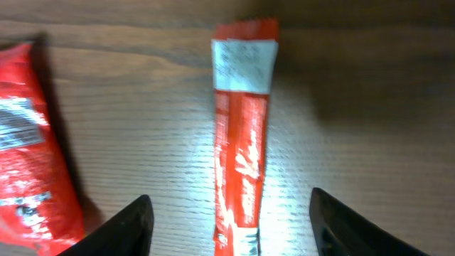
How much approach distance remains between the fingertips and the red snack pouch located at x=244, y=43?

4.3 cm from the fingertips.

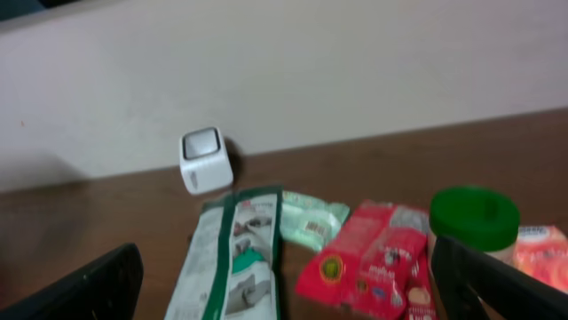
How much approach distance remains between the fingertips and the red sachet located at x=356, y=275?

13.1 cm from the fingertips.

